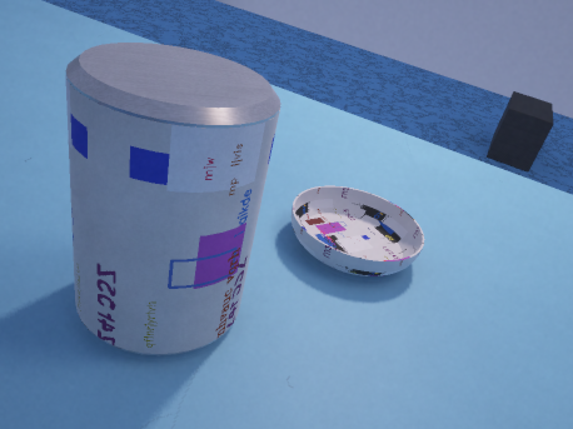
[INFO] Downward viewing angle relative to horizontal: 30 deg
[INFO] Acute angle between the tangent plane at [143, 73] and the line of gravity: 90 deg
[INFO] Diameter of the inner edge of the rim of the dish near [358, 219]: 3.2 inches
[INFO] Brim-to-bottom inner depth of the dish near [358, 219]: 0.7 inches
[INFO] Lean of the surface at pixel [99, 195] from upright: 0 deg
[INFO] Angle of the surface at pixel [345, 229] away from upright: 90 deg
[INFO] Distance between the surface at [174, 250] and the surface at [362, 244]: 6.4 inches
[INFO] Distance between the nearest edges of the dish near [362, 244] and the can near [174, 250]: 2.0 inches
